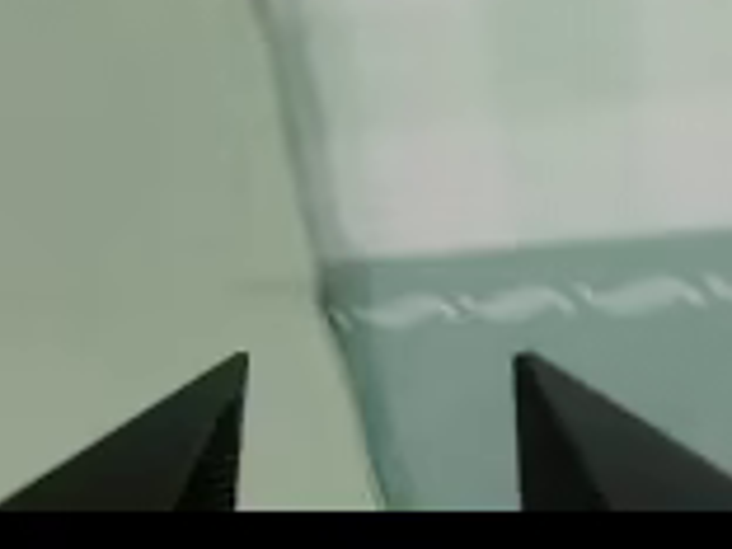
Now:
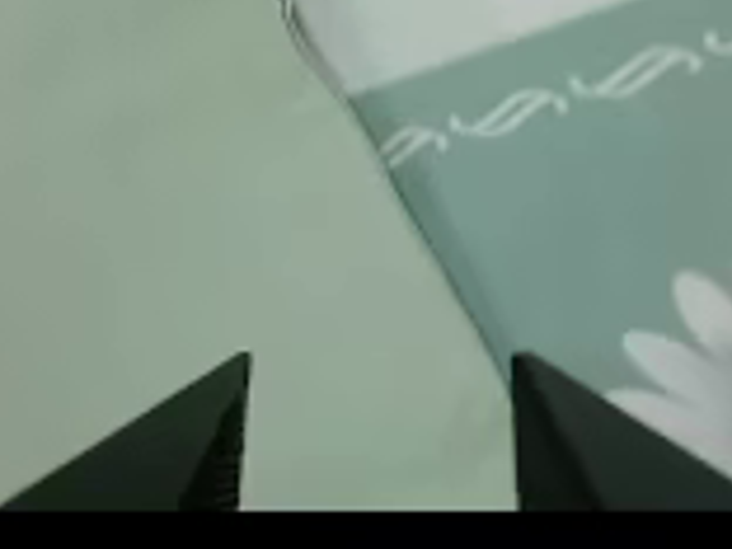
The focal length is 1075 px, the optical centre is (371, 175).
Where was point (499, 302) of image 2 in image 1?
hidden
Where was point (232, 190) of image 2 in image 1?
[378, 318]
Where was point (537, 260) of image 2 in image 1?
hidden
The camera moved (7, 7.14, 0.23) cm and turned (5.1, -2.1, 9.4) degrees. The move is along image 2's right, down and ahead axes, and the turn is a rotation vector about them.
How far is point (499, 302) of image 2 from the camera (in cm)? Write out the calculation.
Match in image 1: hidden, so can't triangulate
Depth ≈ 32.1 cm
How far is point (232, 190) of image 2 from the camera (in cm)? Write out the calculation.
Match in image 1: (378, 318)
Lens distortion: small
With the camera's turn undone = (378, 318) rotated by (-5.1, 2.1, -9.4) degrees = (449, 410)
Shift in y = 410 - 190 = 220 px
Pixels from centre = 410 - 175 = 235 px
Depth = (focal length × move down - pixels from centre × move ahead) / shift = (1075 × 7.14 - 235 × 0.23) / 220 = (7675.5 - 54.05) / 220 = 7621.45 / 220 = 34.6 cm
